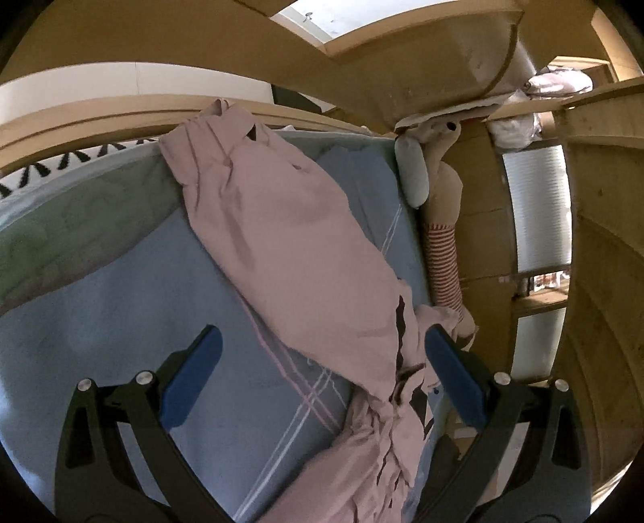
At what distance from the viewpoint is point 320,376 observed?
255 millimetres

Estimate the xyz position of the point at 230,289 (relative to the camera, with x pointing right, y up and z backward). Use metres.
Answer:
(-0.069, -0.024, -0.177)

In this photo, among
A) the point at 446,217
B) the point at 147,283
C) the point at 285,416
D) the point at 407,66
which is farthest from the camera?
the point at 446,217

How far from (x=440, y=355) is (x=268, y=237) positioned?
0.470 ft

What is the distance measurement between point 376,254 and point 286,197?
0.674ft

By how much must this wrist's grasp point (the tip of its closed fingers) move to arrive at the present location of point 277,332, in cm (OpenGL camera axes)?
(-3.7, -2.7, -6.6)

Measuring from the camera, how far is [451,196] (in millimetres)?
879

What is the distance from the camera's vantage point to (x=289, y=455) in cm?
18.4

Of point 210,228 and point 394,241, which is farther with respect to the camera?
point 394,241

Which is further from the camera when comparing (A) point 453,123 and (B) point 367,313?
(A) point 453,123

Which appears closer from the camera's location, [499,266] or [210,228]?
[210,228]

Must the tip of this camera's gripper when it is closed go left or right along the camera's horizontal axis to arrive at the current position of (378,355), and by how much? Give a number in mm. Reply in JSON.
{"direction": "right", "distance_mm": 72}

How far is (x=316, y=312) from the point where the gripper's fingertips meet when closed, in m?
0.097

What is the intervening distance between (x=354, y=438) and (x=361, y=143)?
562 millimetres

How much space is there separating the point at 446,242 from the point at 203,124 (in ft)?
3.267

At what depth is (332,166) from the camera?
367mm

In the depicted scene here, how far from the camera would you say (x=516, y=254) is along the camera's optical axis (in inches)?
44.50

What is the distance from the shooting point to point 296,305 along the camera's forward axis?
209 millimetres

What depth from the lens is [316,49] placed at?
0.612 feet

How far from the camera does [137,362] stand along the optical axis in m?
0.102

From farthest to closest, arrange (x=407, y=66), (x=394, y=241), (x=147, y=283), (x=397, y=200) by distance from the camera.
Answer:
(x=397, y=200), (x=394, y=241), (x=407, y=66), (x=147, y=283)

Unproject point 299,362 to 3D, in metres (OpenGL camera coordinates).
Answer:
(-0.023, -0.104, -0.231)

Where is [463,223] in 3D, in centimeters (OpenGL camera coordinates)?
(74.3, 17.7, -115.4)

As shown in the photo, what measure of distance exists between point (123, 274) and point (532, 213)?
1.593 m

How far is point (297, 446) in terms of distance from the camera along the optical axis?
7.78 inches

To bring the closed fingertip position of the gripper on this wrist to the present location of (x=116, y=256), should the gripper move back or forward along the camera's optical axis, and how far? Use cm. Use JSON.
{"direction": "back", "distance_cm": 2.5}

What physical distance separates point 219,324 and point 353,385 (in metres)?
0.232
